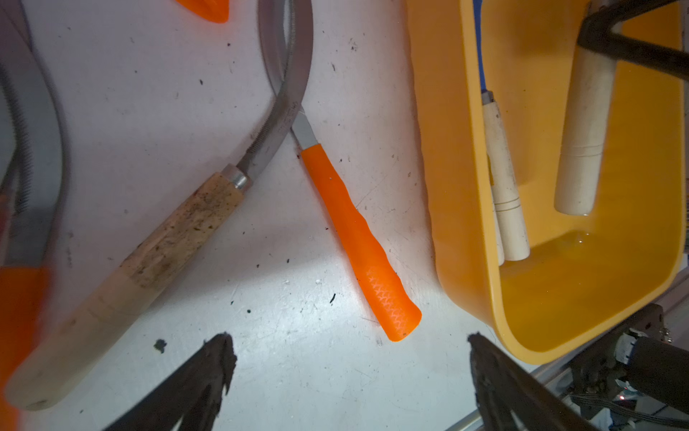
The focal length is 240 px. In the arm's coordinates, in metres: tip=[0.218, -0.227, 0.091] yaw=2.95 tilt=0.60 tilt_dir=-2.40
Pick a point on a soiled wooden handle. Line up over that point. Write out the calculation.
Soiled wooden handle: pixel (68, 353)
Going straight down, the gripper lands at: (302, 289)
Offset right in the picture ≈ -0.112 m
Offset up in the picture ≈ -0.010 m
Picture right, in the arm's axes = (cos(yaw), sin(yaw)) = (cos(2.95), sin(2.95)) = (-0.982, 0.190)
Picture up, in the arm's axes = (-sin(yaw), cos(yaw)) = (-0.190, -0.982)
Move = offset right × picture right + offset up × picture up = -0.112 × (-0.982, 0.190) + (-0.010) × (-0.190, -0.982) = (0.112, -0.011) m
Target = tip + move = (0.218, -0.227) + (0.112, -0.011) = (0.330, -0.238) m
Length of the move = √(0.112² + (-0.011)²) = 0.113 m
Lined up before moving (within 0.02 m)? 0.113 ≥ 0.02, so no
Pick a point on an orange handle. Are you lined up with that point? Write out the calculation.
Orange handle: pixel (398, 313)
Going straight down, the gripper lands at: (302, 289)
Offset right in the picture ≈ 0.063 m
Offset up in the picture ≈ -0.017 m
Picture right, in the arm's axes = (cos(yaw), sin(yaw)) = (cos(2.95), sin(2.95)) = (-0.982, 0.190)
Picture up, in the arm's axes = (-sin(yaw), cos(yaw)) = (-0.190, -0.982)
Move = offset right × picture right + offset up × picture up = 0.063 × (-0.982, 0.190) + (-0.017) × (-0.190, -0.982) = (-0.059, 0.029) m
Target = tip + move = (0.218, -0.227) + (-0.059, 0.029) = (0.159, -0.198) m
Length of the move = √((-0.059)² + 0.029²) = 0.066 m
Lined up (within 0.02 m)? 0.066 ≥ 0.02, so no
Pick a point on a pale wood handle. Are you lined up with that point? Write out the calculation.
Pale wood handle: pixel (506, 193)
Going straight down, the gripper lands at: (302, 289)
Offset right in the picture ≈ 0.161 m
Offset up in the picture ≈ 0.064 m
Picture right, in the arm's axes = (cos(yaw), sin(yaw)) = (cos(2.95), sin(2.95)) = (-0.982, 0.190)
Picture up, in the arm's axes = (-sin(yaw), cos(yaw)) = (-0.190, -0.982)
Move = offset right × picture right + offset up × picture up = 0.161 × (-0.982, 0.190) + 0.064 × (-0.190, -0.982) = (-0.170, -0.032) m
Target = tip + move = (0.218, -0.227) + (-0.170, -0.032) = (0.048, -0.259) m
Length of the move = √((-0.170)² + (-0.032)²) = 0.173 m
Lined up (within 0.02 m)? 0.173 ≥ 0.02, so no
